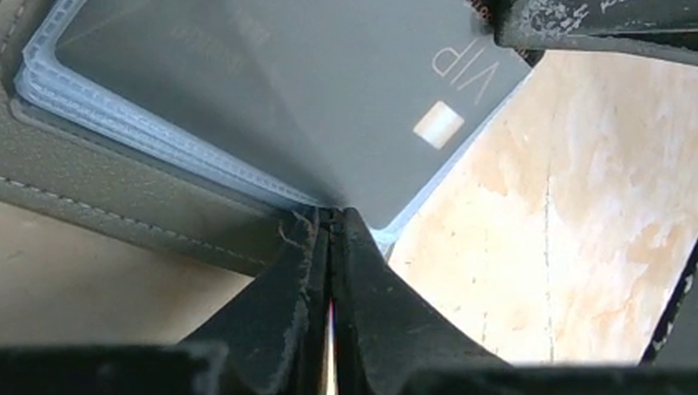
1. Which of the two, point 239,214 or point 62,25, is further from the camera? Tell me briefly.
Point 239,214, by depth.
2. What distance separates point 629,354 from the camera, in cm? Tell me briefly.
Close to 29.3 centimetres.
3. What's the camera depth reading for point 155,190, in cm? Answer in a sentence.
The camera is 12.5 centimetres from point 155,190.
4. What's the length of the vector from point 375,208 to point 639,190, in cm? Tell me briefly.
roughly 16.1 centimetres
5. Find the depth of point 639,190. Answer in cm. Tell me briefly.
27.9 centimetres.
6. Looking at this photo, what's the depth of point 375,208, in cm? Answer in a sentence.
I'd say 15.8 centimetres.
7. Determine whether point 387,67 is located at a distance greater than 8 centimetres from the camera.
yep
